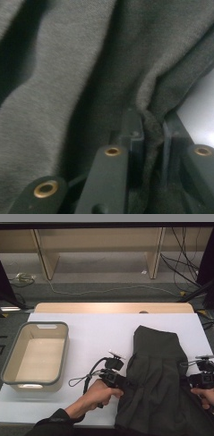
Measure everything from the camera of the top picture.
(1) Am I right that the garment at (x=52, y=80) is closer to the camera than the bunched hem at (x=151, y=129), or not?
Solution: no
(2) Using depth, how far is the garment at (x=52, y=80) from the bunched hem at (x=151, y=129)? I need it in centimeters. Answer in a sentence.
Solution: Taking depth into account, the garment at (x=52, y=80) and the bunched hem at (x=151, y=129) are 8 cm apart.
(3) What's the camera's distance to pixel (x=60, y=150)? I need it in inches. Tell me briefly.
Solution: The z-distance from the camera to pixel (x=60, y=150) is 5 in.
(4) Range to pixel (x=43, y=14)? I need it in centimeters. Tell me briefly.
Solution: Pixel (x=43, y=14) is at a depth of 16 cm.
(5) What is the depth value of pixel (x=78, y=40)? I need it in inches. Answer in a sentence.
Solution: The estimated depth of pixel (x=78, y=40) from the camera is 5 in.
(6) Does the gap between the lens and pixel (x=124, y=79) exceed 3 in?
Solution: yes
